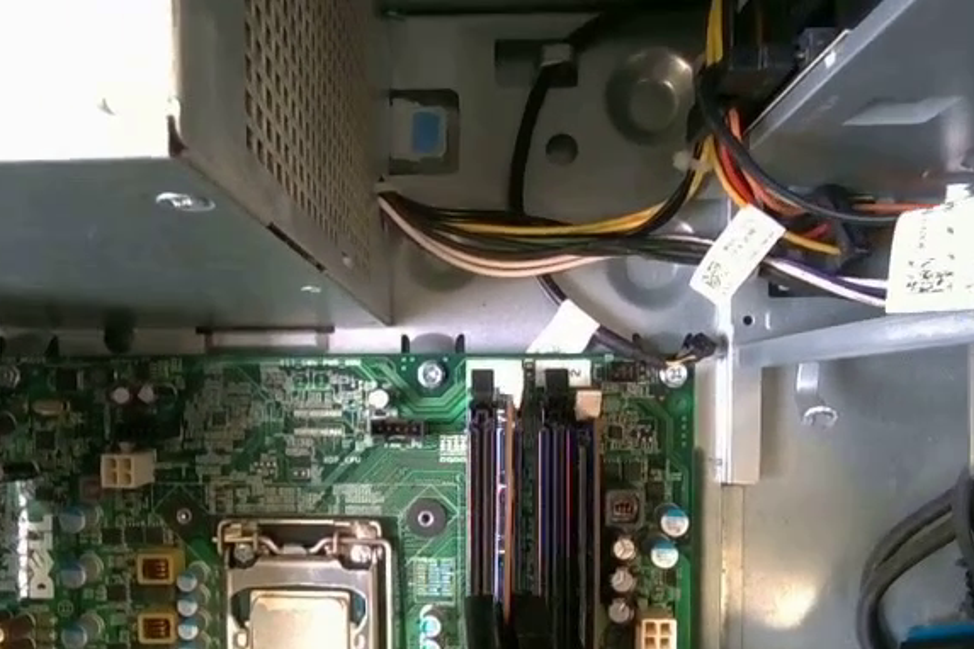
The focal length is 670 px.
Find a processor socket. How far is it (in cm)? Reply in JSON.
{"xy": [308, 578], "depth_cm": 20.1}
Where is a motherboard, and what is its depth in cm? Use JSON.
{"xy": [162, 539], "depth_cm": 20.6}
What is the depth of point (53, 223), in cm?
8.4
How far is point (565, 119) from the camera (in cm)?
20.9
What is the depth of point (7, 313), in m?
0.174
